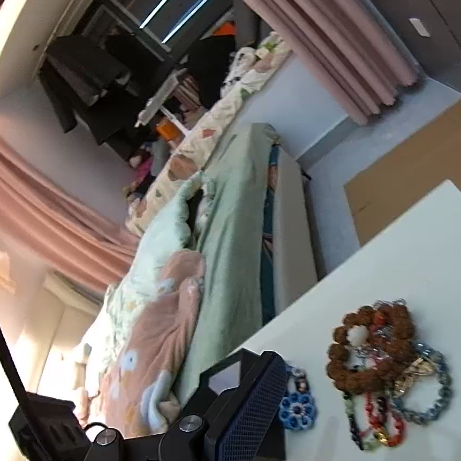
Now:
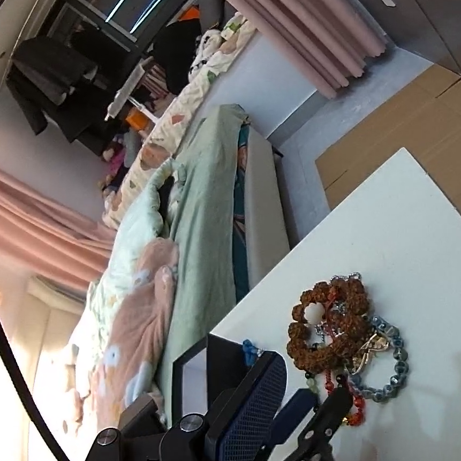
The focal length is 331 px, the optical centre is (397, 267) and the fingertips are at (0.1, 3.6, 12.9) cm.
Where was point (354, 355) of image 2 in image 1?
[397, 379]
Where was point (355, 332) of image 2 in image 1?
[401, 356]
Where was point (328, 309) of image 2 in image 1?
[372, 333]
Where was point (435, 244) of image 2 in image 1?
out of view
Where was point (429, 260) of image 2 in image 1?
out of view
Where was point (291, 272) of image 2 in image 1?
[331, 294]
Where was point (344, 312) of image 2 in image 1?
[389, 336]
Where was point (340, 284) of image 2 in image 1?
[387, 309]
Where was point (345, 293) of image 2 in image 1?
[392, 318]
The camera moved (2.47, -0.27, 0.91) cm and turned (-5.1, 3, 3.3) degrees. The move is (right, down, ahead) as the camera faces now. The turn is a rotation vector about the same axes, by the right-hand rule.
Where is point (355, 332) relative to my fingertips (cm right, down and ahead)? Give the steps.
In image 1: (401, 356)
Lens distortion: small
Corrected for the turn = (401, 356) rotated by (5.1, -3, -3.3) degrees = (388, 325)
Parallax in x = 388 - 355 = 33 px
Pixels from centre = 388 - 397 = -9 px
Depth = (focal length * move right - pixels from centre * move ahead) / parallax = (331 * 2.47 - (-9) * 0.91) / 33 = (817.57 - (-8.19)) / 33 = 825.76 / 33 = 25.0 cm
Right of the camera = (x - centre x) * depth / focal length = (355 - 397) * 25.0 / 331 = -3.2 cm
Down from the camera = (y - centre y) * depth / focal length = (332 - 267) * 25.0 / 331 = 4.9 cm
From the fingertips = (right, down, depth) - fingertips = (-3.2, 4.9, 25.0) - (0.1, 3.6, 12.9) = (-3.3, 1.3, 12.1) cm
Would closing now pinch that exact spot? no
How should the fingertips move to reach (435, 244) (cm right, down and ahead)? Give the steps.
In image 1: out of view, so can't triangulate
Depth by eye ≈ 25.9 cm
Right of the camera = (x - centre x) * depth / focal length = (435 - 397) * 25.9 / 331 = 3.0 cm
Down from the camera = (y - centre y) * depth / focal length = (244 - 267) * 25.9 / 331 = -1.8 cm
From the fingertips = (right, down, depth) - fingertips = (3.0, -1.8, 25.9) - (0.1, 3.6, 12.9) = (2.9, -5.4, 13.0) cm
Would closing now pinch that exact spot? no
